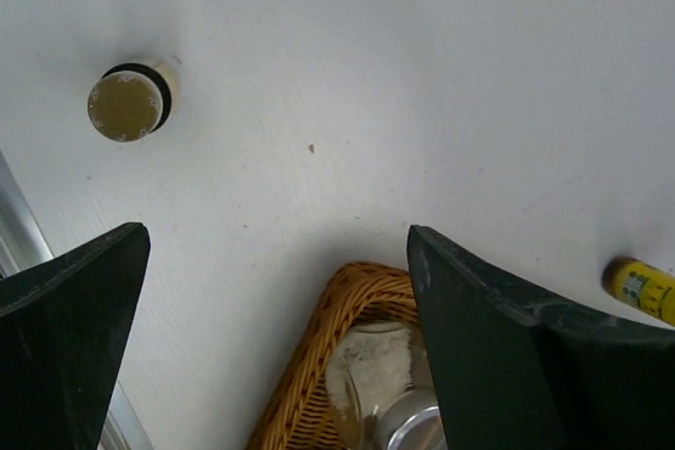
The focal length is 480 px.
Which is closer to the end-of-arm tool, the yellow-labelled amber bottle located at <633, 281> or the lid located at <408, 433>?
A: the lid
B: the yellow-labelled amber bottle
Answer:
A: the lid
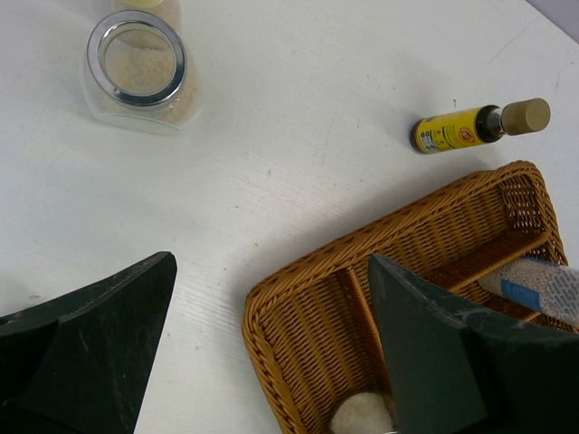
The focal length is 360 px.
Which is closer to the end-of-arm tool, the yellow-labelled amber bottle or the silver lid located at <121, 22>?
A: the yellow-labelled amber bottle
B: the silver lid
Answer:
B: the silver lid
